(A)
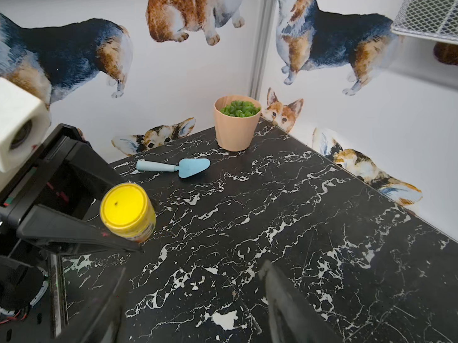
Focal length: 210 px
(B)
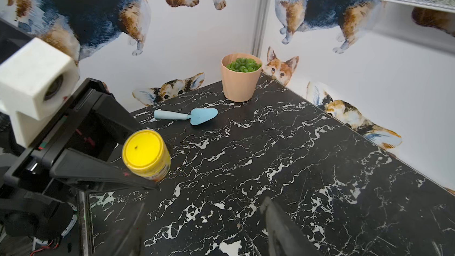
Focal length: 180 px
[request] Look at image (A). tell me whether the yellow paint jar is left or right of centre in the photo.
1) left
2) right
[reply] 1)
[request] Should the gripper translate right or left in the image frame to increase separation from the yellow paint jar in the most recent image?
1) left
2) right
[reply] 2)
